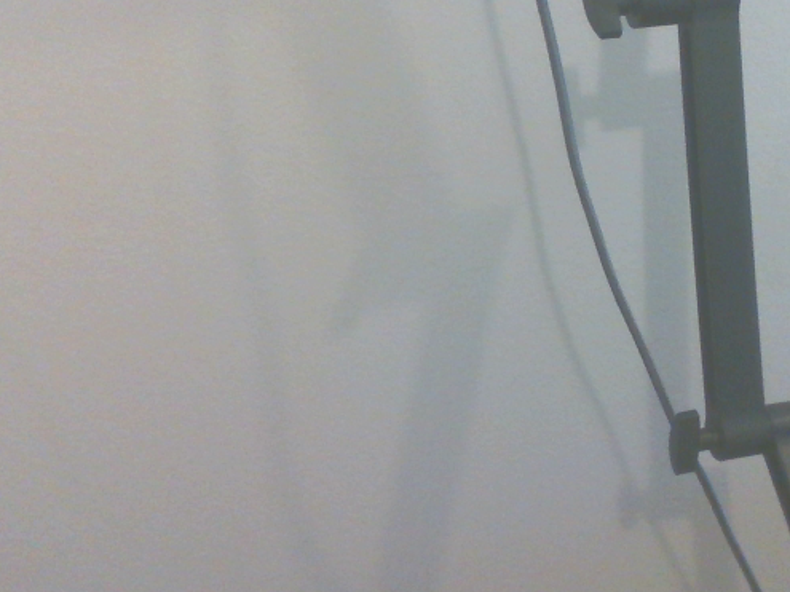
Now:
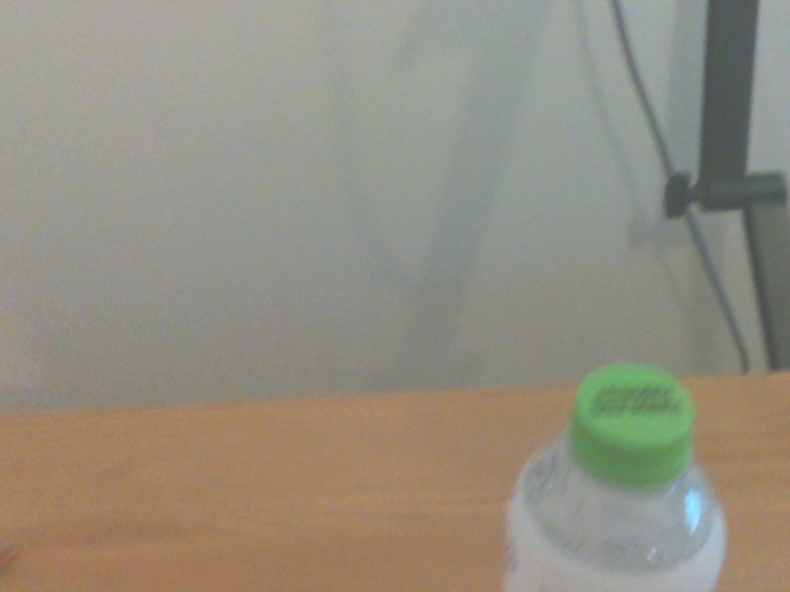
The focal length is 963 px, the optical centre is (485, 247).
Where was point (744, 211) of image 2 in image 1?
[766, 453]
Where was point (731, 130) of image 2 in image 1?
[736, 358]
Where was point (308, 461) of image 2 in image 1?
out of view
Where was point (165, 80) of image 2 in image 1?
[53, 379]
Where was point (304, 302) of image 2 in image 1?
out of view
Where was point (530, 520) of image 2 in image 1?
out of view
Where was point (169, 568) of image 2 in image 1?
out of view
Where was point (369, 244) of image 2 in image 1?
[311, 559]
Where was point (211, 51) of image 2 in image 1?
[110, 339]
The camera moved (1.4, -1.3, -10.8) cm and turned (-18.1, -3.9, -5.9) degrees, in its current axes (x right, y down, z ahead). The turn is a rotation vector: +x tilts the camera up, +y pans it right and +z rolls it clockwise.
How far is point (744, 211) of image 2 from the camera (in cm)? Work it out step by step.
Same point in image 1: (766, 453)
Lens distortion: small
Corrected for the turn = (766, 453) rotated by (18.1, 3.9, 5.9) degrees = (825, 178)
Shift in x = 825 - 744 = 81 px
Pixels from centre = 825 - 485 = 340 px
Depth = (focal length * move right - pixels from centre * move ahead) / shift = (963 * 1.4 - 340 * (-10.8)) / 81 = (1348.2 - (-3672)) / 81 = 5020.2 / 81 = 62.0 cm
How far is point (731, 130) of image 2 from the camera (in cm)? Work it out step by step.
Same point in image 1: (736, 358)
Lens distortion: small
Corrected for the turn = (736, 358) rotated by (18.1, 3.9, 5.9) degrees = (813, 80)
Shift in x = 813 - 731 = 82 px
Pixels from centre = 813 - 485 = 328 px
Depth = (focal length * move right - pixels from centre * move ahead) / shift = (963 * 1.4 - 328 * (-10.8)) / 82 = (1348.2 - (-3542.4)) / 82 = 4890.6 / 82 = 59.6 cm
